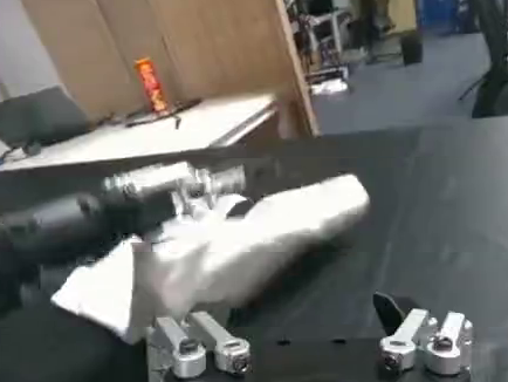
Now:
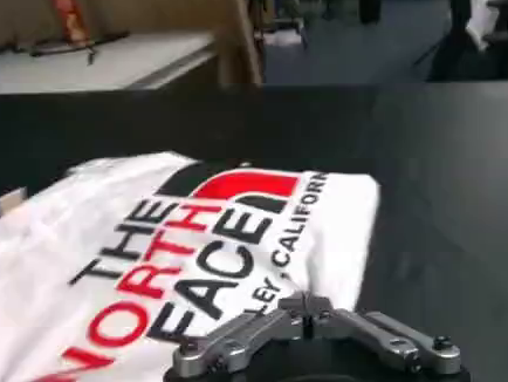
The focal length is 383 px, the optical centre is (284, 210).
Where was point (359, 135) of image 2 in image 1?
[407, 165]
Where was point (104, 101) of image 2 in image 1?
[199, 157]
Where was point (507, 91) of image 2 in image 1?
out of view
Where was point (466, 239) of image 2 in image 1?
[490, 229]
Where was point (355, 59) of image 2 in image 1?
[400, 99]
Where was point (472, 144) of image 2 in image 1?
[497, 164]
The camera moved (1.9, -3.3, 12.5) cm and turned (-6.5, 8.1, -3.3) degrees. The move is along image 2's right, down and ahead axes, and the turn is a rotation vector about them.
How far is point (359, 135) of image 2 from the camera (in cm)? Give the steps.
Match in image 1: (407, 165)
Lens distortion: small
With the camera's turn undone = (407, 165) rotated by (6.5, -8.1, 3.3) degrees = (355, 128)
Shift in y = 128 - 135 = -7 px, too small to triangulate
Depth by eye: about 39.8 cm
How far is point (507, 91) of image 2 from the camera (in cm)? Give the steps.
Match in image 1: out of view, so can't triangulate
Depth by eye: about 43.3 cm
